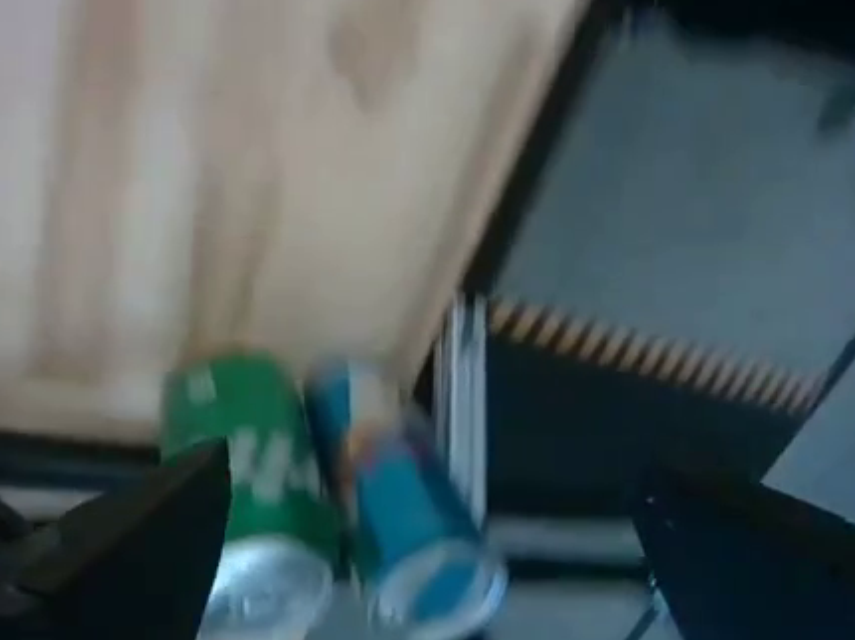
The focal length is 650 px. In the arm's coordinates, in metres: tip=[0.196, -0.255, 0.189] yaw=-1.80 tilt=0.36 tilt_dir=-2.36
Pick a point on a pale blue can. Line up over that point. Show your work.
Pale blue can: at (404, 517)
Spot straight below the gripper: (259, 174)
Offset right in the image ≈ 0.027 m
Offset up in the image ≈ -0.099 m
Image right, in the arm's axes = (cos(yaw), sin(yaw)) = (cos(-1.80), sin(-1.80)) = (-0.227, -0.974)
Image up, in the arm's axes = (-sin(yaw), cos(yaw)) = (0.974, -0.227)
Move = offset right · image right + offset up · image up = 0.027 · (-0.227, -0.974) + (-0.099) · (0.974, -0.227) = (-0.103, -0.004) m
Target = tip + move = (0.196, -0.255) + (-0.103, -0.004) = (0.093, -0.259) m
Length of the move = √((-0.103)² + (-0.004)²) = 0.103 m
Lined up to begin with (within 0.02 m)? 0.103 ≥ 0.02, so no
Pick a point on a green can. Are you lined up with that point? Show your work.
Green can: at (245, 511)
Spot straight below the gripper: (259, 174)
Offset right in the image ≈ -0.028 m
Offset up in the image ≈ -0.090 m
Image right, in the arm's axes = (cos(yaw), sin(yaw)) = (cos(-1.80), sin(-1.80)) = (-0.227, -0.974)
Image up, in the arm's axes = (-sin(yaw), cos(yaw)) = (0.974, -0.227)
Move = offset right · image right + offset up · image up = -0.028 · (-0.227, -0.974) + (-0.090) · (0.974, -0.227) = (-0.081, 0.048) m
Target = tip + move = (0.196, -0.255) + (-0.081, 0.048) = (0.115, -0.207) m
Length of the move = √((-0.081)² + 0.048²) = 0.094 m
Lined up (within 0.02 m)? 0.094 ≥ 0.02, so no
